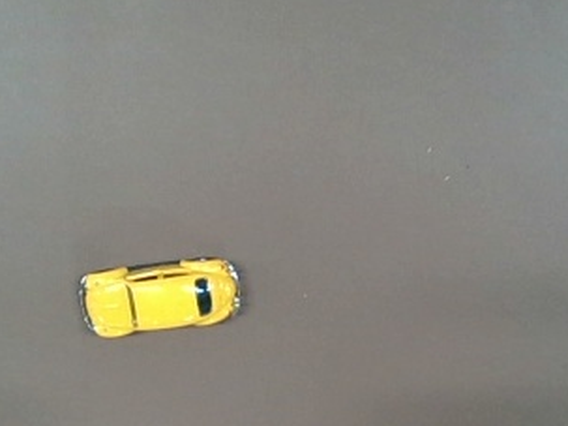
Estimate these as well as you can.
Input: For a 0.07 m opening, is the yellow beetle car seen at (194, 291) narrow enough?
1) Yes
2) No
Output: 1
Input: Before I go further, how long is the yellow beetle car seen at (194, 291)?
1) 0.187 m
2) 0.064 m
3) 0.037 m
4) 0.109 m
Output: 4
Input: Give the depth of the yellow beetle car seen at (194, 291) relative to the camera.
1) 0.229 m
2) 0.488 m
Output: 2
